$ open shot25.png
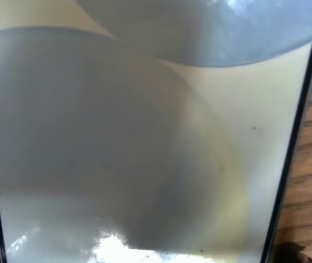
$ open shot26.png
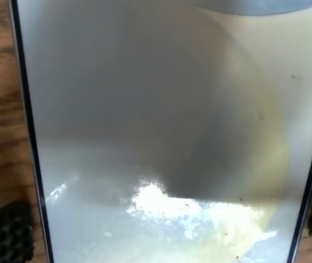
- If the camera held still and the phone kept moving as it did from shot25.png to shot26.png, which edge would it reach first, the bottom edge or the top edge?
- the top edge
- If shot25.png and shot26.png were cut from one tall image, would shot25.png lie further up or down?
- up
